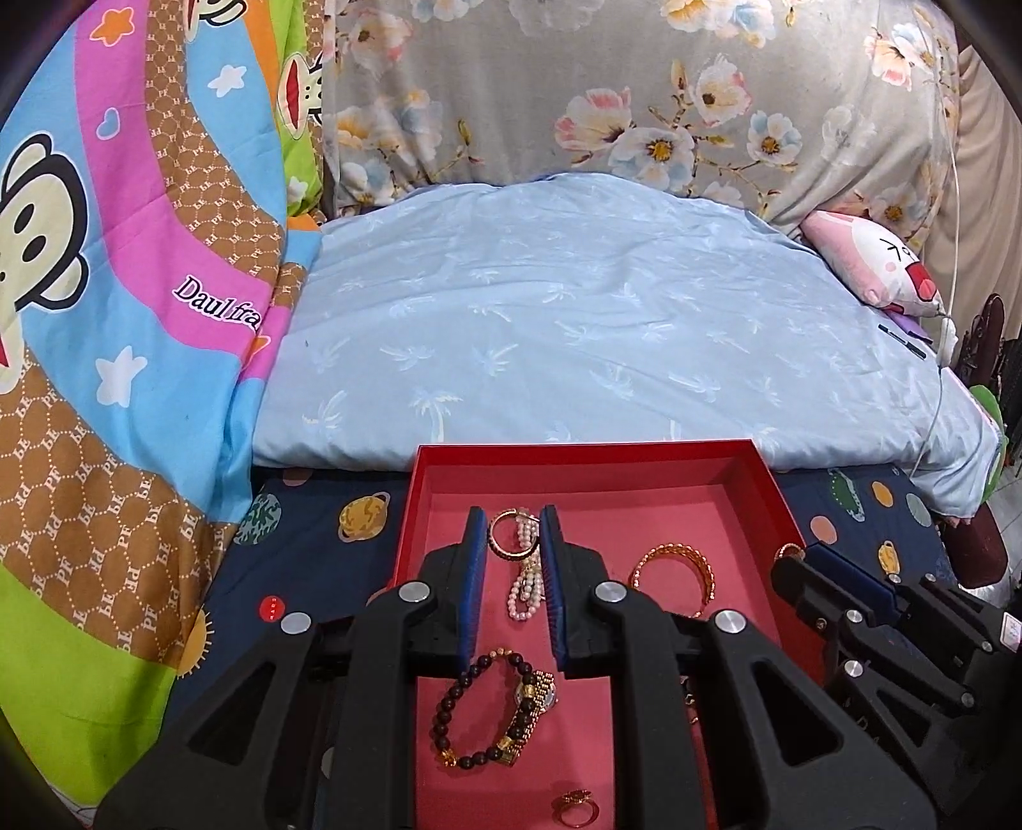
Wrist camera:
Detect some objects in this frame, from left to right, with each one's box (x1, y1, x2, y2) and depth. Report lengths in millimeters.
1. red box: [391, 441, 822, 830]; 270 mm
2. black bead bracelet: [431, 648, 537, 770]; 152 mm
3. pearl bracelet: [507, 509, 545, 622]; 216 mm
4. gold bangle: [629, 543, 715, 618]; 224 mm

